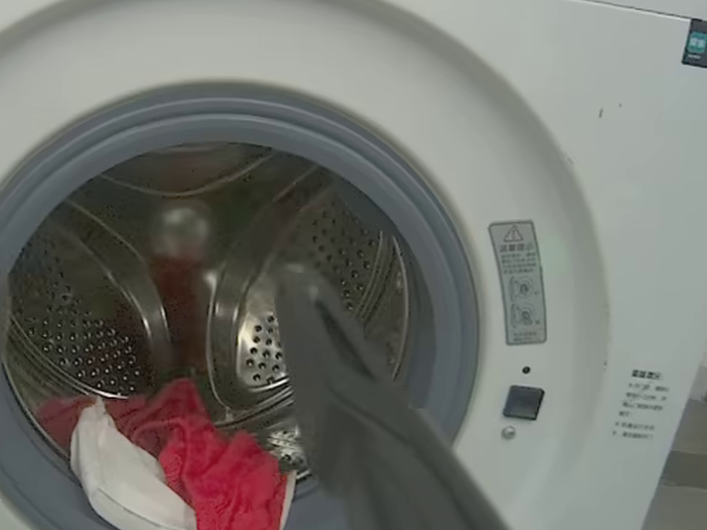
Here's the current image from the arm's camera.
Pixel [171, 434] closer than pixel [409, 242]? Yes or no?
No

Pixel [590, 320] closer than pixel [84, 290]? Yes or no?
Yes

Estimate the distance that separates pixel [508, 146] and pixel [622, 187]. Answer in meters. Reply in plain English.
Around 0.067m.

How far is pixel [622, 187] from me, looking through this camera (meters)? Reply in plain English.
0.450m.

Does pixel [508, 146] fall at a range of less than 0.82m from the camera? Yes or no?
Yes

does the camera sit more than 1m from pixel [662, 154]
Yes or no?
No

